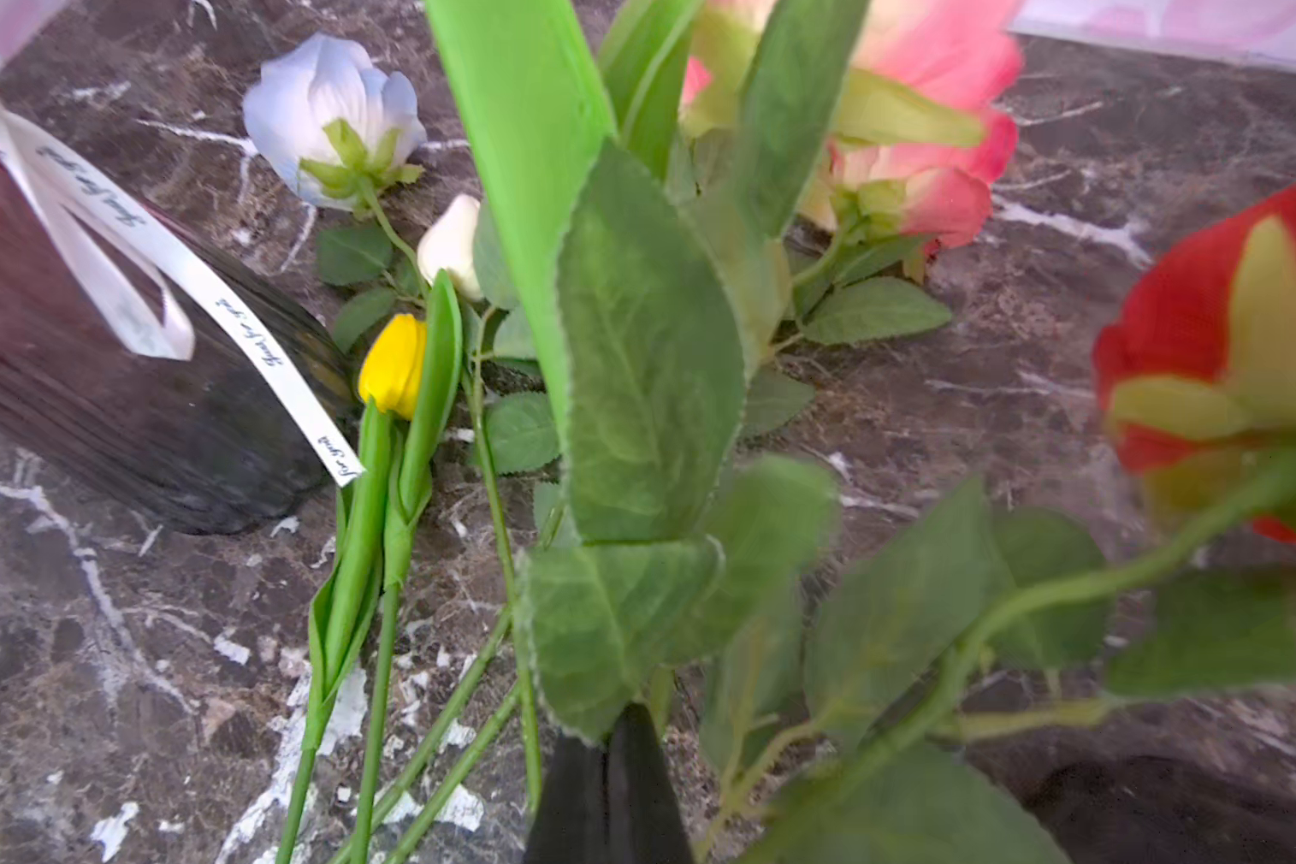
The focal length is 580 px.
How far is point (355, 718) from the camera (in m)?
0.230
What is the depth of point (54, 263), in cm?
15.0
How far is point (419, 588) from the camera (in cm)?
24.7
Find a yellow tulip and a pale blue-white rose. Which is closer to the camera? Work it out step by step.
Yellow tulip: at (387, 382), depth ≈ 24.7 cm
Pale blue-white rose: at (331, 115), depth ≈ 27.8 cm
Depths: 24.7 < 27.8
Closer to the camera: yellow tulip
